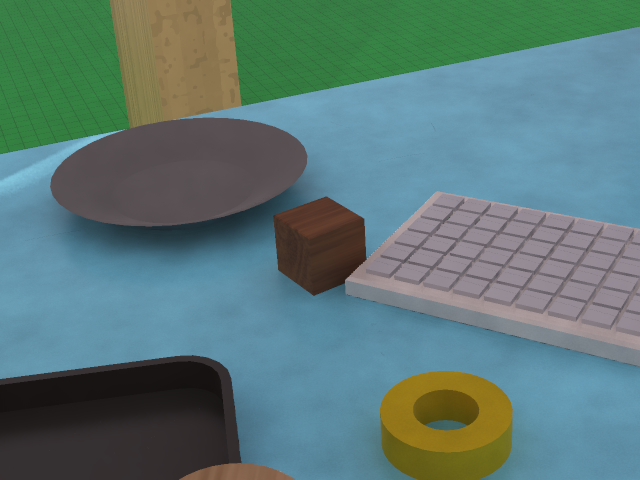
**Question:** Say which is more distant from the camera: the plate at (178, 173) or the cube at (319, 244).
**Answer:** plate

**Question:** From the camera's point of view, how much farther is pixel (185, 141) than pixel (501, 449)? [cm] Leave out the unit.
**Answer:** 34.6

**Question:** Could you estimate how far pixel (632, 327) is from the camera? [cm] Leave out the unit.
**Answer:** 57.8

**Question:** Range to pixel (168, 226)? [cm] Leave out the unit.
**Answer:** 72.6

**Question:** Tell me the distance between the camera and pixel (272, 451). [cm] Leave out the unit.
**Answer:** 53.3

